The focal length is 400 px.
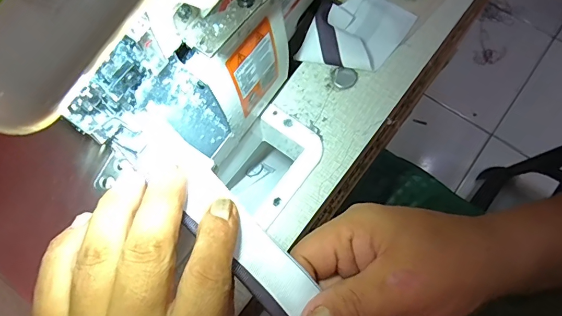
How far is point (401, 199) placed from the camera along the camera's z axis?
1.635 ft

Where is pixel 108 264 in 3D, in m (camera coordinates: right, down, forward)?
(-0.076, 0.047, 0.174)

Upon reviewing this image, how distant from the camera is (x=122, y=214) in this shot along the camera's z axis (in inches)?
7.61

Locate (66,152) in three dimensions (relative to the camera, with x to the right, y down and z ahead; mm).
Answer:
(-122, -3, 227)

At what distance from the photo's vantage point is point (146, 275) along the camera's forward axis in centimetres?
16.8

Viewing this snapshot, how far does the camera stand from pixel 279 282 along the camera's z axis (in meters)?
0.216

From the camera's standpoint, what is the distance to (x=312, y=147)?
33.5 cm

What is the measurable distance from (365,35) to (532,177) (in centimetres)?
93.2

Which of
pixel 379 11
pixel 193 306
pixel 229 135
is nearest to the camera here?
pixel 193 306

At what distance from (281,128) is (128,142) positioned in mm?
148

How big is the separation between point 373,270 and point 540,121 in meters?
1.254

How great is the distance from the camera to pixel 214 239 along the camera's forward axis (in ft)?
0.641

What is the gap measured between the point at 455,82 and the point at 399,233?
1.119 meters

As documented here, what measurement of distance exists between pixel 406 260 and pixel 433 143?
1052 mm

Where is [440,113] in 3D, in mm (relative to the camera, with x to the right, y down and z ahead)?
(472, -130, 1207)

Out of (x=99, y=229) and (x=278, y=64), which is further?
(x=278, y=64)

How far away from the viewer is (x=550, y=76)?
1.249 metres

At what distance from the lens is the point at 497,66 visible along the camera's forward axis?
126.0cm

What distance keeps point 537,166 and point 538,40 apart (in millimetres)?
517

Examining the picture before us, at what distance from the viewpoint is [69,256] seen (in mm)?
184

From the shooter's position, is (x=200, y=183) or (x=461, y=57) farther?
(x=461, y=57)

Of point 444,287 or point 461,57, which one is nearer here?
point 444,287

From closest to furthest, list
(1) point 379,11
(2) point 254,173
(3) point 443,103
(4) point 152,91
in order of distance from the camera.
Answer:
(4) point 152,91
(1) point 379,11
(2) point 254,173
(3) point 443,103
